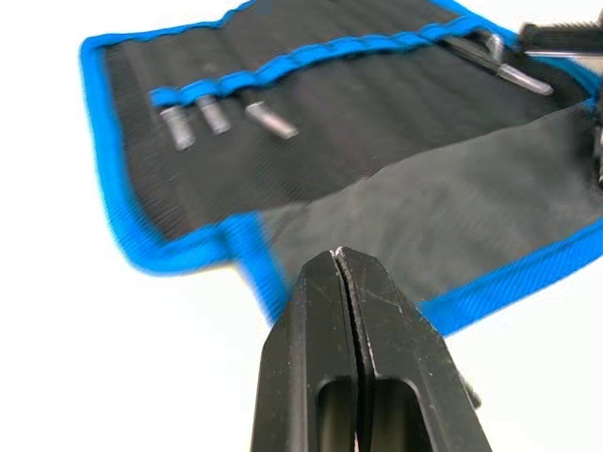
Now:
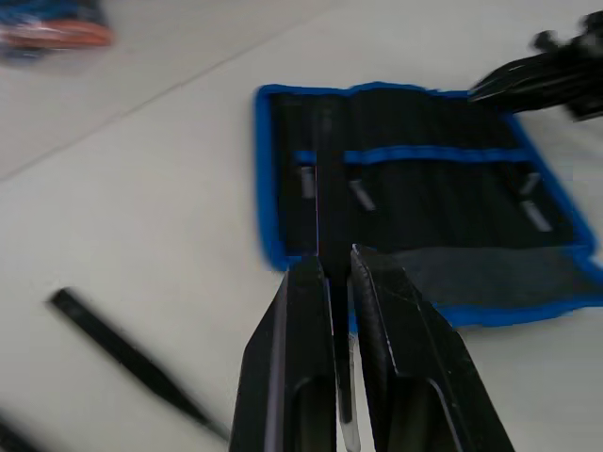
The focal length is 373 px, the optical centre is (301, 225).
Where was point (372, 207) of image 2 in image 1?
[292, 132]
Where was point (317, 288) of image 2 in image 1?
on the gripper
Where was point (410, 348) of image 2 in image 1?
on the gripper
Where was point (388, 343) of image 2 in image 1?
on the gripper
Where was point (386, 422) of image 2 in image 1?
on the gripper
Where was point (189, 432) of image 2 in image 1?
out of view
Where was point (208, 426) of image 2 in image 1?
out of view
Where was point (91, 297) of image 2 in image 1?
out of view
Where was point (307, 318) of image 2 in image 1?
on the gripper
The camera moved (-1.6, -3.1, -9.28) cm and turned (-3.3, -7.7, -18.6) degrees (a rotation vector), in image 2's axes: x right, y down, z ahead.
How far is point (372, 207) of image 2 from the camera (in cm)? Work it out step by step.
Match in image 1: (292, 132)
Lens distortion: small
With the camera's turn undone = (292, 132) rotated by (3.3, 7.7, 18.6) degrees = (376, 118)
Shift in y = 118 - 207 = -89 px
Pixels from centre = 118 - 225 = -107 px
Depth = (focal length * move down - pixels from centre * move ahead) / shift = (373 * (-3.1) - (-107) * (-9.28)) / (-89) = (-1156.3 - 992.96) / (-89) = -2149.26 / (-89) = 24.1 cm
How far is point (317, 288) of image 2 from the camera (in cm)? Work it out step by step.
Match in image 1: it moves with the camera, so can't triangulate
Depth by eye ≈ 7.3 cm
